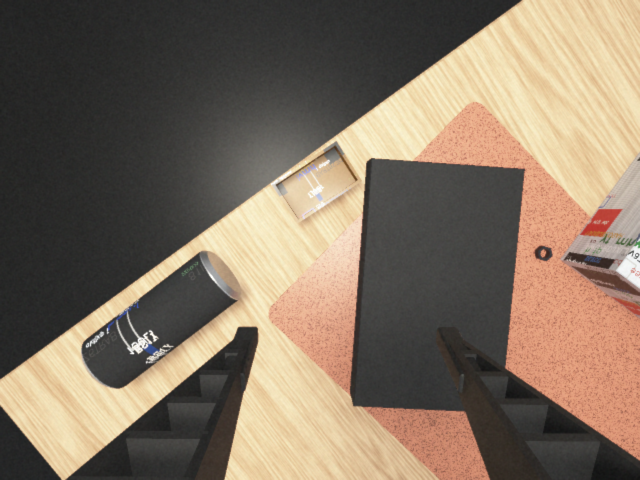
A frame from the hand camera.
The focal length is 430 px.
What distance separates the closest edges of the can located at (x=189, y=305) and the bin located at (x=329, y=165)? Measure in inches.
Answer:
2.9 inches.
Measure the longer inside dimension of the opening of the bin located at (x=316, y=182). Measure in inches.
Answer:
2.5 inches.
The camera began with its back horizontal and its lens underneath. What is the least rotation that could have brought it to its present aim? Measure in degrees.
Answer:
5°.
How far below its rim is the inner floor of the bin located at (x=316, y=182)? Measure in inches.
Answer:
0.7 inches.
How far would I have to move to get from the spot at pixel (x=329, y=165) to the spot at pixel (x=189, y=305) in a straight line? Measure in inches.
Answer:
6.8 inches.
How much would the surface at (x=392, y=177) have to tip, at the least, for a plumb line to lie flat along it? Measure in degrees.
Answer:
90°.
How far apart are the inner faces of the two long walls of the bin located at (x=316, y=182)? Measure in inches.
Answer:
1.4 inches.
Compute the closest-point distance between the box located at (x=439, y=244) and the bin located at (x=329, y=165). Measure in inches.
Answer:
0.2 inches.
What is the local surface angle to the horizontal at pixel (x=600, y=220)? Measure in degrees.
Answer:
90°.
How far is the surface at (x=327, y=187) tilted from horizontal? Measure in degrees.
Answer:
0°.
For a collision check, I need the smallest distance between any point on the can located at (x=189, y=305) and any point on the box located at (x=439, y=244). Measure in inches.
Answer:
4.1 inches.
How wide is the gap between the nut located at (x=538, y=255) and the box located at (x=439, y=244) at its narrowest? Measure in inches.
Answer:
1.2 inches.
